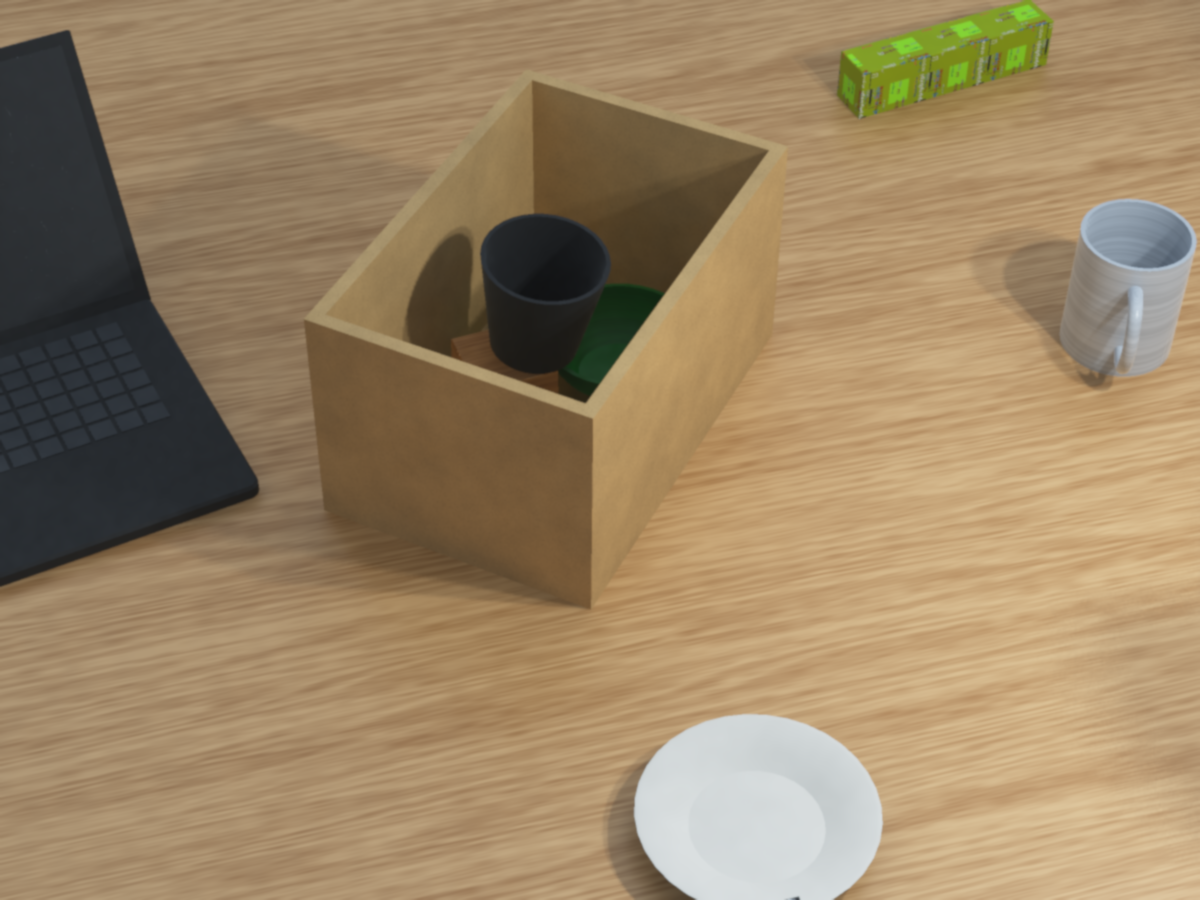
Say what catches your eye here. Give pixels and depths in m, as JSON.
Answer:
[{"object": "cup", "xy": [542, 274], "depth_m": 1.554}, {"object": "mug", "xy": [1123, 299], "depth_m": 1.584}]

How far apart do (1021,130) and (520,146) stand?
461 millimetres

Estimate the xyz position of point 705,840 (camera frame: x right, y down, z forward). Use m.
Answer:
(0.062, 0.229, 1.333)

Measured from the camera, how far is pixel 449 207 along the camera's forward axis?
5.035ft

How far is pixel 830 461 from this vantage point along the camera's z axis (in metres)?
1.567

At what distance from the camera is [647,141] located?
158.3 cm

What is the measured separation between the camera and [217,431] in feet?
5.134

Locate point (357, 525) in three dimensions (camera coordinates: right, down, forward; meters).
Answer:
(-0.162, 0.050, 1.519)

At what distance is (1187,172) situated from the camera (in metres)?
1.805

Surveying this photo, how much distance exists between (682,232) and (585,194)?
0.078m

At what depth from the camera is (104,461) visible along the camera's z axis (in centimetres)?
154.3

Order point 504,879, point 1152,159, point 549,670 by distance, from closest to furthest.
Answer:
point 504,879
point 549,670
point 1152,159

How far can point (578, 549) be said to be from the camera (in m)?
1.434

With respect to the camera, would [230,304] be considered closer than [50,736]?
No

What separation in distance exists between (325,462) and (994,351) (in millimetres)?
499

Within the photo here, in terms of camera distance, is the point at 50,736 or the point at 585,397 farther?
the point at 585,397

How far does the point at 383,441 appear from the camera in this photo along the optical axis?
145.2 centimetres

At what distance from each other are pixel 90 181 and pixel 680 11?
1.890 feet
